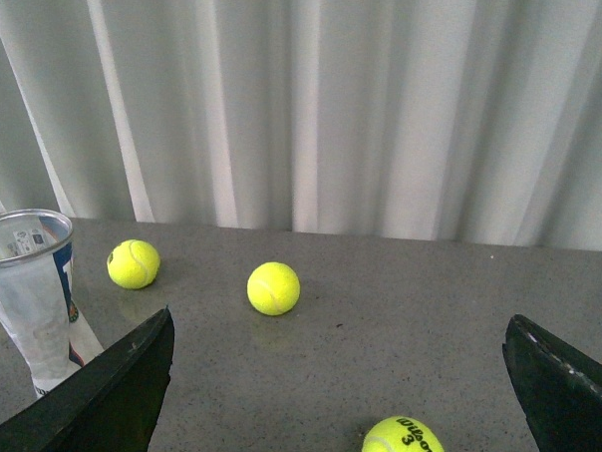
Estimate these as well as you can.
In this image, the depth of the surface at (482, 188) is roughly 68.0 centimeters.
The photo places the surface at (121, 84) at a depth of 60.0 centimeters.
Comparing the surface at (1, 156) with the surface at (434, 84), the object at greater depth is the surface at (1, 156).
